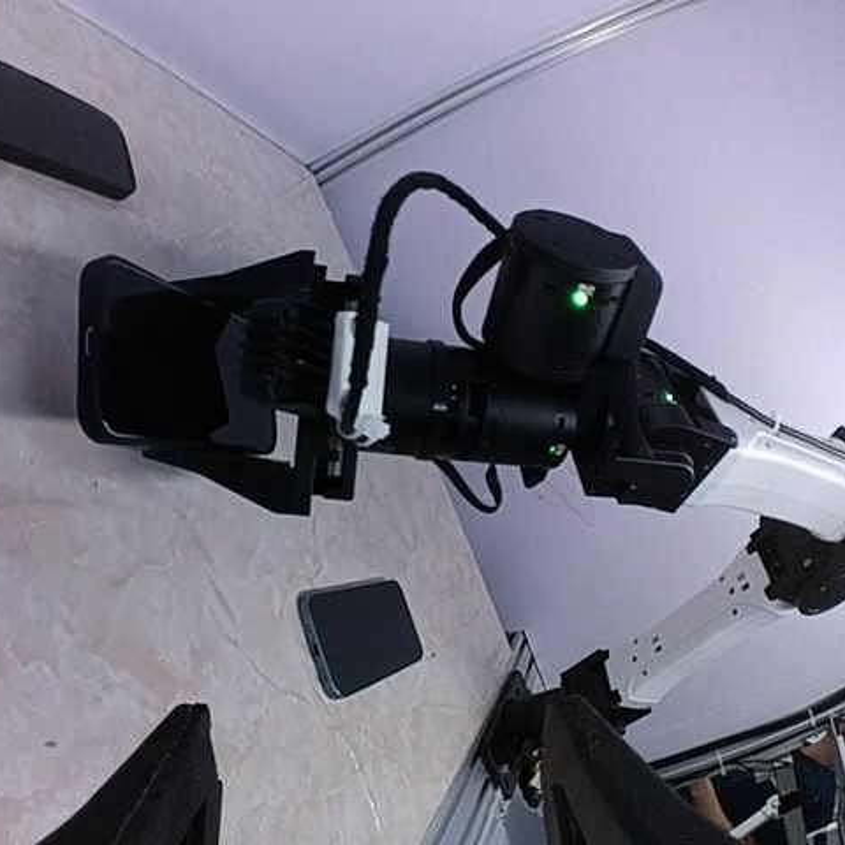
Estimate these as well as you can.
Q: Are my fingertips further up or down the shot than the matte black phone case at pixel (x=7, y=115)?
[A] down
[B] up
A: [A]
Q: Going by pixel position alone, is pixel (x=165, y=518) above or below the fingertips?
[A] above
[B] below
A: [A]
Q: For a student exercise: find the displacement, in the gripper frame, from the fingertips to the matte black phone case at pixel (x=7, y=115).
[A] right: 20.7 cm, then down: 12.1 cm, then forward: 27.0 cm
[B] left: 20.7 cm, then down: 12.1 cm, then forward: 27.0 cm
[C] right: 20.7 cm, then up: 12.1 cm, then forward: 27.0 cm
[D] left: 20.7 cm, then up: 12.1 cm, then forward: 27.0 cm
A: [D]
